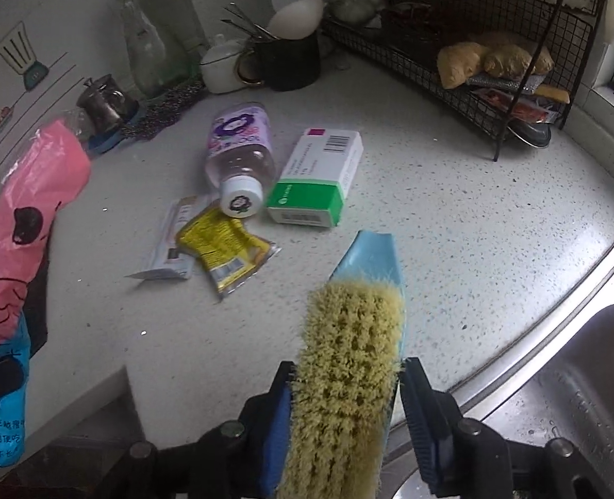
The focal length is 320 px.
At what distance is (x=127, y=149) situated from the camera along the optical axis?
41.0 centimetres

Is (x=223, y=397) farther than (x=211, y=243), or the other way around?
(x=211, y=243)

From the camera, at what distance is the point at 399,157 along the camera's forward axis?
0.282 metres

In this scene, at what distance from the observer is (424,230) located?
0.770 feet

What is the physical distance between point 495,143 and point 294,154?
0.210 meters

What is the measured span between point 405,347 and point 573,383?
0.138 metres

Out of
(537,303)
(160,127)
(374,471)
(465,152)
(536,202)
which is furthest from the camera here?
(160,127)

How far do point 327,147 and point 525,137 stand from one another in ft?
0.646

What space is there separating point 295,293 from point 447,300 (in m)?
0.111

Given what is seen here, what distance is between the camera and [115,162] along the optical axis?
401 mm

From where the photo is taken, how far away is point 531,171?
0.815 ft

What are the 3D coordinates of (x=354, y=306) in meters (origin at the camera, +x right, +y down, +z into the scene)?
(0.015, 0.018, 0.099)

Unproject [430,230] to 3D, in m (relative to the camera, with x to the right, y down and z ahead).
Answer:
(0.097, -0.016, 0.234)

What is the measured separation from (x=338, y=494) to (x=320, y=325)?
0.182 ft

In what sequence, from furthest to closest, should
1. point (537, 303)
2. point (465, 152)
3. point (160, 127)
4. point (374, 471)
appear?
1. point (160, 127)
2. point (465, 152)
3. point (537, 303)
4. point (374, 471)

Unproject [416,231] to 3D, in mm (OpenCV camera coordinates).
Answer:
(86, -15, 236)

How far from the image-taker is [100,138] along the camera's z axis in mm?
425

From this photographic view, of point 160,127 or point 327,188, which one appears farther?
point 160,127

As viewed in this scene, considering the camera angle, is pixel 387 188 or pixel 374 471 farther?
pixel 387 188

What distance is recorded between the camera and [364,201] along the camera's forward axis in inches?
10.28

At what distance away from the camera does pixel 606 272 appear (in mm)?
179

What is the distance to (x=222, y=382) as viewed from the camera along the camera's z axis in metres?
0.204

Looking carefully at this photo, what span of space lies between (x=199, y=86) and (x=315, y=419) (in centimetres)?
46.3
